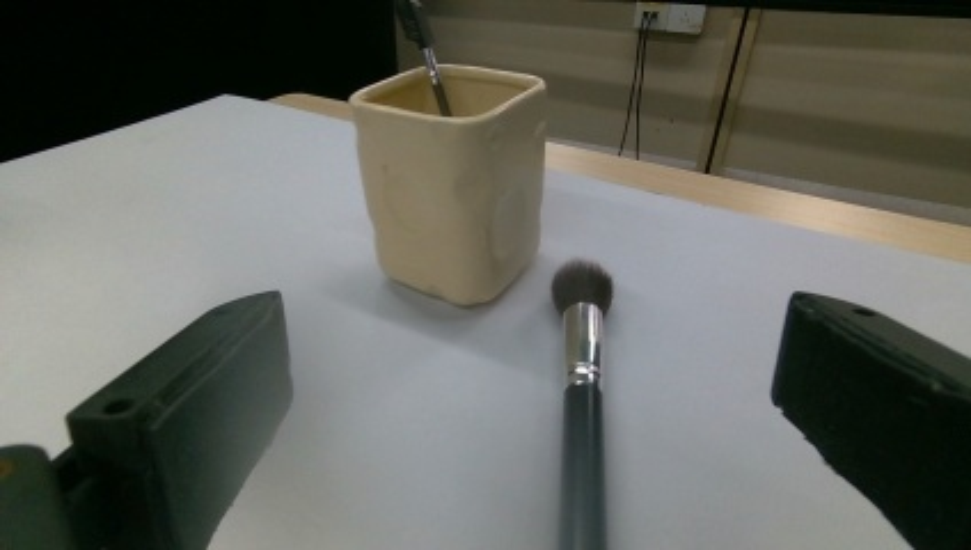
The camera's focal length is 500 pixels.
Question: Width across the cream cup located at 454,182, please. [cm] Return JSON.
Answer: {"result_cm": 9.5}

Question: what's the real distance the brush located at 585,379 to the cream cup located at 454,182
[cm] Return JSON.
Answer: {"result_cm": 10.5}

Question: How long is the cream cup located at 454,182 at its longest point? [cm] Return JSON.
Answer: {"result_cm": 13.6}

Question: Camera-to-brush located at 585,379 range? [cm] Return JSON.
Answer: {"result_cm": 21.4}

